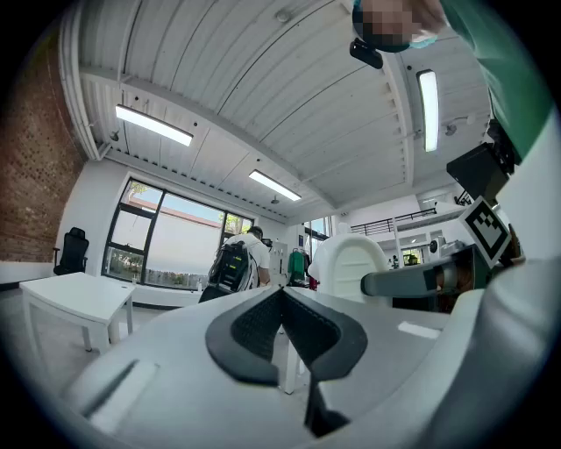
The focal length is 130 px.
What depth would a depth sensor at the camera report for the surface at 302,151?
Answer: 1.92 m
What depth would a depth sensor at the camera report for the surface at 223,157?
Answer: 2.07 m
What depth would a depth sensor at the camera report for the surface at 285,171?
Answer: 2.11 m
What depth would a depth sensor at the camera report for the surface at 297,160?
Answer: 2.11 m
What depth would a depth sensor at the camera report for the surface at 357,171?
Answer: 2.21 m
